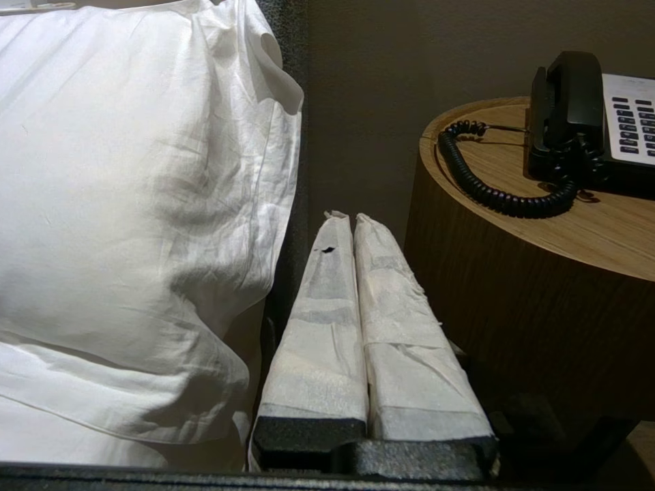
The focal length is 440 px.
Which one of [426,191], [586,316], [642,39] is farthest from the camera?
[642,39]

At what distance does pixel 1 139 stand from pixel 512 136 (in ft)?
1.66

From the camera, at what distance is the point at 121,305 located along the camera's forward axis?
10.61 inches

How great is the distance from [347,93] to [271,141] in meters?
0.36

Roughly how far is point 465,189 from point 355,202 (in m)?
0.47

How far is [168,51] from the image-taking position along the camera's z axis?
1.335 feet

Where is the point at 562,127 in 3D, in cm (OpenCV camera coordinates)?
(22.9, -11.5, 44.0)

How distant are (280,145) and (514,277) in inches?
10.10

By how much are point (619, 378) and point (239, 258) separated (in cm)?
35.1

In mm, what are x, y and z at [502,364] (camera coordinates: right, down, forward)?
(176, 120, 451)

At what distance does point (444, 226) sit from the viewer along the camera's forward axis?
0.44 meters

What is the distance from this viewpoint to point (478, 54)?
28.31 inches

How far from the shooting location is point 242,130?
44.7 cm

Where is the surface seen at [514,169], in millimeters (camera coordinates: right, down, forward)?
(196, -80, 473)

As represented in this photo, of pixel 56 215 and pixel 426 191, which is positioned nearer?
pixel 56 215

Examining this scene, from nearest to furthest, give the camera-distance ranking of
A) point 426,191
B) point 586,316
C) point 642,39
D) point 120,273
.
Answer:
point 120,273
point 586,316
point 426,191
point 642,39

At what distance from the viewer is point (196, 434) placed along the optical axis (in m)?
0.30

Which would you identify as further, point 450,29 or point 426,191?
point 450,29

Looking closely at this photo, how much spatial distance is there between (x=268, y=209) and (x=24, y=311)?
226 millimetres

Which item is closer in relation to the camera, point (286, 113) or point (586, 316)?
point (586, 316)

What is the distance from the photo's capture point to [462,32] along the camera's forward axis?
70.1 cm

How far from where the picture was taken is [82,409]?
0.25 meters

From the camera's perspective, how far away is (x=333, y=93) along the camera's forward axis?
76.7 cm
